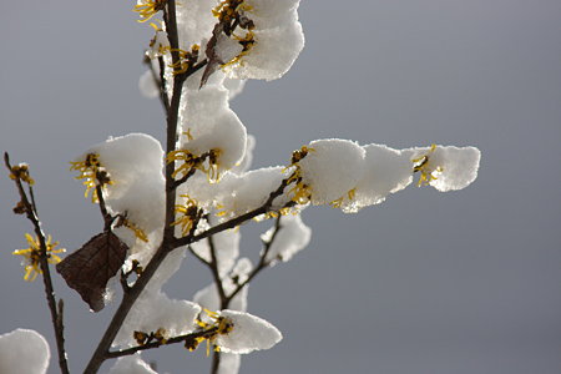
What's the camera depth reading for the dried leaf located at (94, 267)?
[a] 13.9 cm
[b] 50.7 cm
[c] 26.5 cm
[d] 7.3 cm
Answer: [b]
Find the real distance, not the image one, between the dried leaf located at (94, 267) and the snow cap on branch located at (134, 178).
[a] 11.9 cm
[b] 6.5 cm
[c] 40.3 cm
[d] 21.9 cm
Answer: [b]
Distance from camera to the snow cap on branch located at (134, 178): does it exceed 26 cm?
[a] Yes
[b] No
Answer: [a]
